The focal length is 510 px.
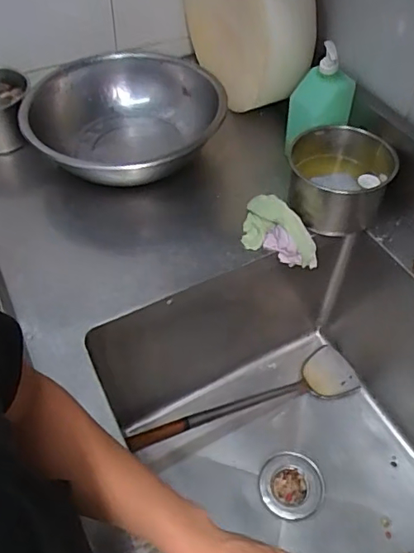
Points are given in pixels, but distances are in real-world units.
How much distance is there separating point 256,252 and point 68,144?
443mm

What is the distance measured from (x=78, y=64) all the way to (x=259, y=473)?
90.3 cm

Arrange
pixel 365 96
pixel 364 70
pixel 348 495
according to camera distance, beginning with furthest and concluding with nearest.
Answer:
1. pixel 364 70
2. pixel 348 495
3. pixel 365 96

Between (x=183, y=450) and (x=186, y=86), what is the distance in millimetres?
726

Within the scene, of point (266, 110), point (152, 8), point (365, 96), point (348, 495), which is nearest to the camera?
point (365, 96)

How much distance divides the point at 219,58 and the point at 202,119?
25.5 cm

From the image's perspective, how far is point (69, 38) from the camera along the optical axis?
1202 millimetres

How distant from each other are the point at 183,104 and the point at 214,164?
15.2 centimetres

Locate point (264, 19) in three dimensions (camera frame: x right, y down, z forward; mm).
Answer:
(117, -529, 1033)

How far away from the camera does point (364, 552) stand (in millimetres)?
904

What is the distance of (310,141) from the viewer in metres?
0.942

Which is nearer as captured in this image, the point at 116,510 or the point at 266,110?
the point at 116,510

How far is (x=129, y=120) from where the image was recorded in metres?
1.085

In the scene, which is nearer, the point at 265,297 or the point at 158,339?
the point at 158,339

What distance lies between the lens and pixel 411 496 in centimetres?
96.0

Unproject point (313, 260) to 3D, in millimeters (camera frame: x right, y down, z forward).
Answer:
(180, -27, 864)

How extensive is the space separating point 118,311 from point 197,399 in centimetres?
36.5

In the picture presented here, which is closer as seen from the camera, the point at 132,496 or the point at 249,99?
the point at 132,496

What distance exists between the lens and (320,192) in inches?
32.14

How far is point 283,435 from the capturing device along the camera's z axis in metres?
1.032

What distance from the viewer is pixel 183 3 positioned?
1.138 m

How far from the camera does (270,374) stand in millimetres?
1119

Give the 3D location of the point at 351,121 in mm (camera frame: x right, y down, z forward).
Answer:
(253, -271, 885)
